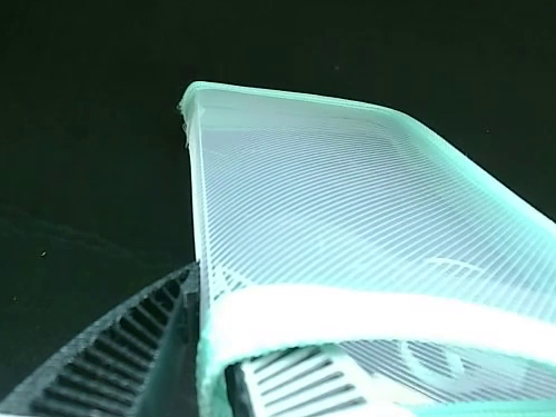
When the pouch at pixel [339, 207] and the spot at pixel [338, 62] are compared by distance to the camera, the closer is the pouch at pixel [339, 207].
From where the picture was taken, the spot at pixel [45, 401] is about 0.083 meters away.
From the viewpoint of this photo, the spot at pixel [271, 50] is 0.279 meters away.
